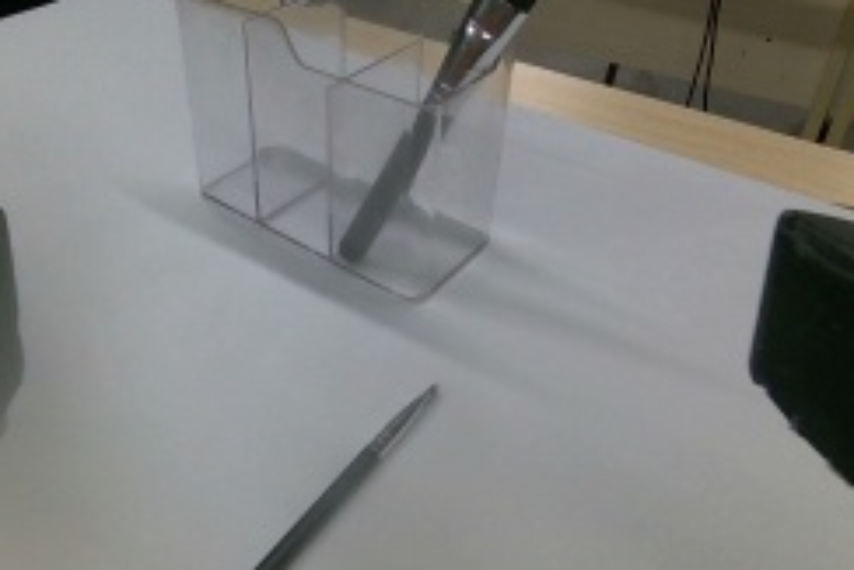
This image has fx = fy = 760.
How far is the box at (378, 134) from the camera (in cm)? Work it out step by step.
True size ~ 13.0 cm
Opposite edges: (192, 89), (498, 164)
Size in the image = sqrt((498 - 192)**2 + (164 - 89)**2) = 315 px
Depth = focal length * true size / size in the image = 760 * 13.0 / 315 = 31.4 cm
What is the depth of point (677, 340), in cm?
27.1
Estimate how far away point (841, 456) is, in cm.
7.7
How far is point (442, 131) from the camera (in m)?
0.25
